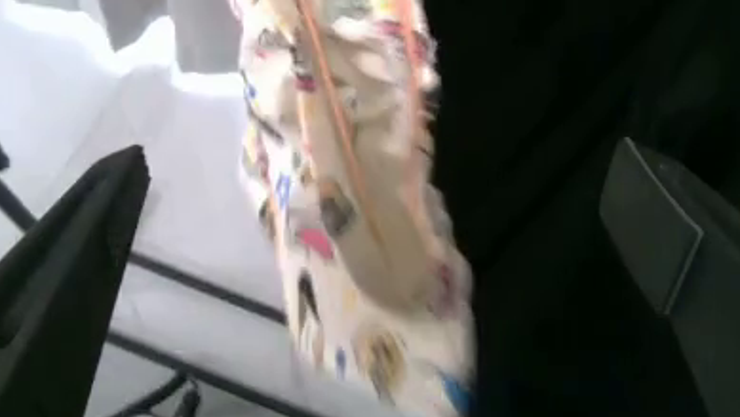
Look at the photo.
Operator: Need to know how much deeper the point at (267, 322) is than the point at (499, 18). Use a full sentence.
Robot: The point at (267, 322) is more remote from the camera than the point at (499, 18) by 77.6 cm.
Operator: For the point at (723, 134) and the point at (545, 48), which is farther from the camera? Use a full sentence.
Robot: Comparing the point at (545, 48) and the point at (723, 134), the more distant object is the point at (545, 48).
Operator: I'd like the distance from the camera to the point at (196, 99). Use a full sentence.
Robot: The photo places the point at (196, 99) at a depth of 122.2 cm.
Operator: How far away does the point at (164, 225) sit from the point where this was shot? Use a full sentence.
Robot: The depth of the point at (164, 225) is 114.0 cm.
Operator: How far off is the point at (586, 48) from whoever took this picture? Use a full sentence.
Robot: In camera coordinates, the point at (586, 48) has a depth of 28.7 cm.
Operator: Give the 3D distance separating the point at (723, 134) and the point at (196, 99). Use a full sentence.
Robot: The estimated distance from the point at (196, 99) to the point at (723, 134) is 111.7 cm.
